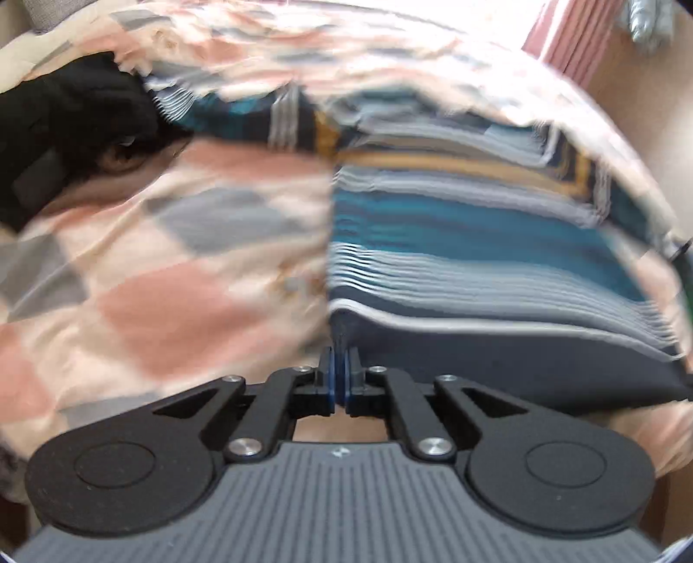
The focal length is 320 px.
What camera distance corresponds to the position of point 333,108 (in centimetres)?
53.0

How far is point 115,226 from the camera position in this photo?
31.4 cm

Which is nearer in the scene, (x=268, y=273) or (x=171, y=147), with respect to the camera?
(x=268, y=273)

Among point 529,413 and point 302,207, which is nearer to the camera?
point 529,413

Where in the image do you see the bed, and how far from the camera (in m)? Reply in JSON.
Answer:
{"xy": [173, 277], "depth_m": 0.296}

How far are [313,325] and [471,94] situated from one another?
2.439ft

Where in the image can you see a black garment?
(73, 126)

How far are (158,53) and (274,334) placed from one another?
27.44 inches

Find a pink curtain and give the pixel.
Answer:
[568,39]

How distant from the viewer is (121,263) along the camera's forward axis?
0.953 ft

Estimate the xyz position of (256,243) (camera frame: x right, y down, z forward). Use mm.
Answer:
(-97, -38, 345)

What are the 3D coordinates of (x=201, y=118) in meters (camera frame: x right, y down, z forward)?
(-0.231, -0.255, 0.439)

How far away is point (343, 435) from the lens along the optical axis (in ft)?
0.844

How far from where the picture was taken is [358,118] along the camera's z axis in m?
0.520

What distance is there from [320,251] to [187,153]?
27.7 cm

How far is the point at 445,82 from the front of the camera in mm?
701

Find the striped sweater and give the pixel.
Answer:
(476, 242)

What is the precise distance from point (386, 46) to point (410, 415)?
3.325ft

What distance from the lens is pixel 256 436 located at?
2.51 inches

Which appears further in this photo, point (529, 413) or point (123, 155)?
point (123, 155)

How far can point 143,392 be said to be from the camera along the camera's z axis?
0.238 m
